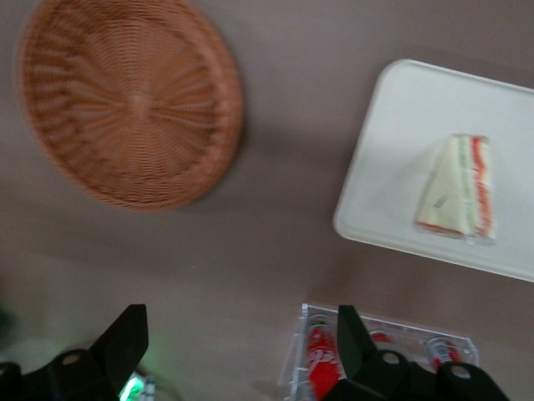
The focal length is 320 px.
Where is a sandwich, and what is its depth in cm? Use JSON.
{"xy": [458, 185], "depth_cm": 40.8}
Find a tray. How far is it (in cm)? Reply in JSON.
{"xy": [400, 124], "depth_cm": 44.4}
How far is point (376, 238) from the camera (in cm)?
51.3
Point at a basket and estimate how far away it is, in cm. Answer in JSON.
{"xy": [130, 100], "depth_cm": 45.5}
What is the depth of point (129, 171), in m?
0.49
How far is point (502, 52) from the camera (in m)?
0.40
